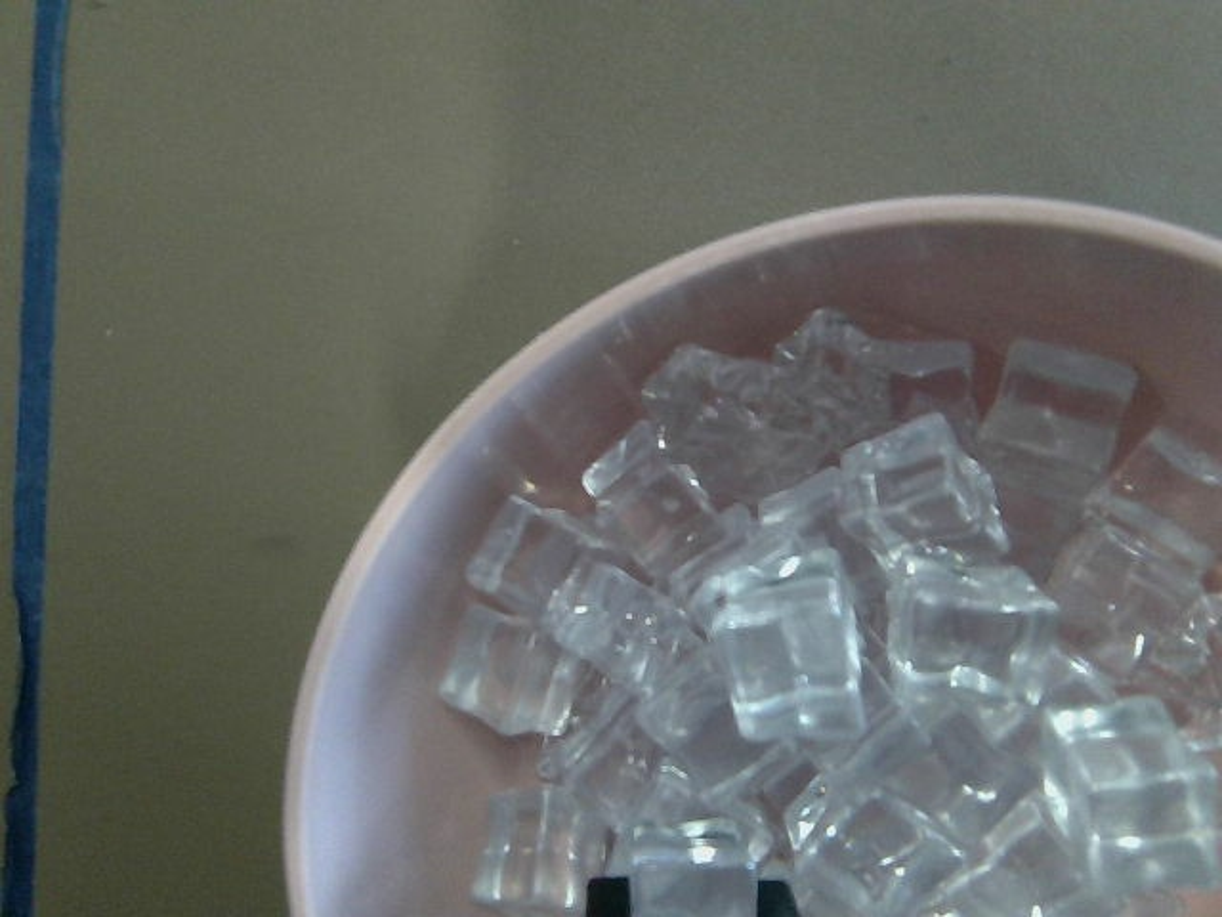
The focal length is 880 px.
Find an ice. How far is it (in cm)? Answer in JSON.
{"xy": [545, 849], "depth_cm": 18.8}
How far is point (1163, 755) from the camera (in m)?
0.146
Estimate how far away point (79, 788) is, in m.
0.253
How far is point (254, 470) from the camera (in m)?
0.238
